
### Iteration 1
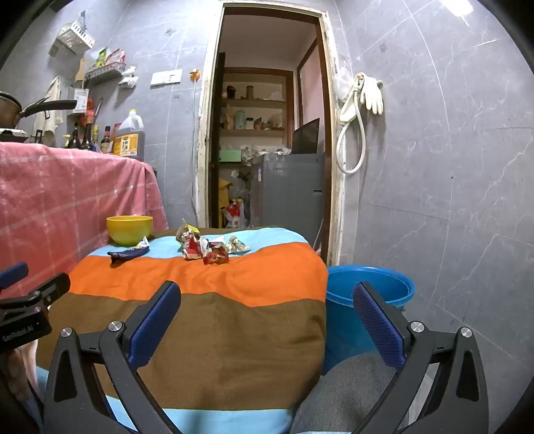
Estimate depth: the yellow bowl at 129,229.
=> 42.0 cm
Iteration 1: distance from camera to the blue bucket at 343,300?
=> 36.4 cm
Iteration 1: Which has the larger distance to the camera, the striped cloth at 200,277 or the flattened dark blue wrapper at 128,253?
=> the flattened dark blue wrapper

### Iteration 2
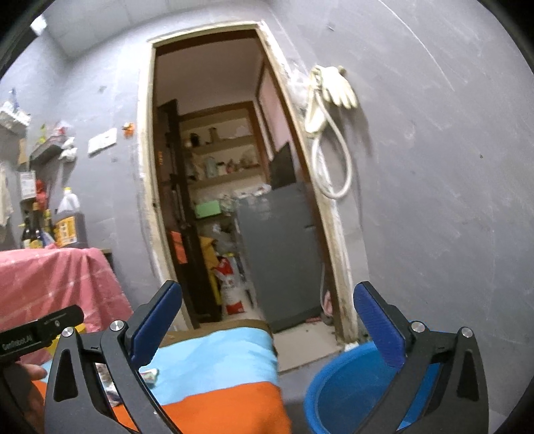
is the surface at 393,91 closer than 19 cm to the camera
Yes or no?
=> no
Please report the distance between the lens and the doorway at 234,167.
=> 209.3 cm
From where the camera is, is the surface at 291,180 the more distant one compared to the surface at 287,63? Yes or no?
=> yes
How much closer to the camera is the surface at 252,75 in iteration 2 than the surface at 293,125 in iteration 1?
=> 35.2 cm
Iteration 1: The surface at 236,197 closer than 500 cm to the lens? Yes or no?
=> yes

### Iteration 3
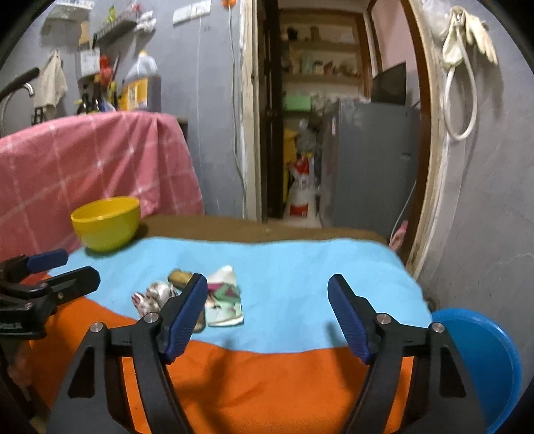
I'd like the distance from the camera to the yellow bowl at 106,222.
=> 23.5 cm
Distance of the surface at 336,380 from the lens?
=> 9.5 cm

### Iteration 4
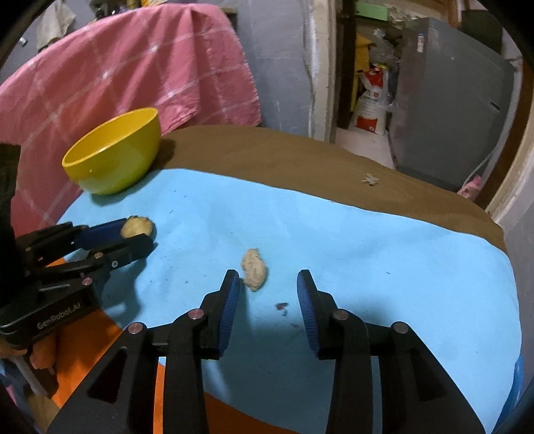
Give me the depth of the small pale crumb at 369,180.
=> 14.7 cm
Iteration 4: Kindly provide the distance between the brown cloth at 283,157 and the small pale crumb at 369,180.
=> 8.0 cm
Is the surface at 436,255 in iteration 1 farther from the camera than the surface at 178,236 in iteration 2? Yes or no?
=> no
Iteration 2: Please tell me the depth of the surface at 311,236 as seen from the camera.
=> 120.5 cm
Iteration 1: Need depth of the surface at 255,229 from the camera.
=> 55.9 cm
